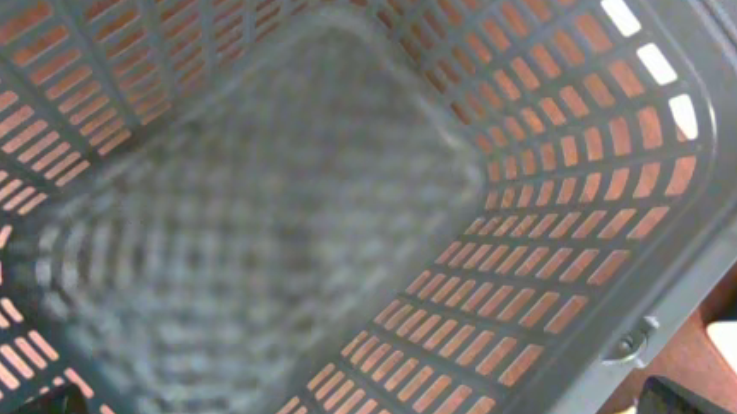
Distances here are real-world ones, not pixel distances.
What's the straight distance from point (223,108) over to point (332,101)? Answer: 9.2 centimeters or so.
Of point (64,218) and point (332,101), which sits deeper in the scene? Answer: Point (332,101), by depth.
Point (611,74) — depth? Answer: Maybe 34.1 centimeters.
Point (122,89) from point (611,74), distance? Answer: Around 30.2 centimeters.
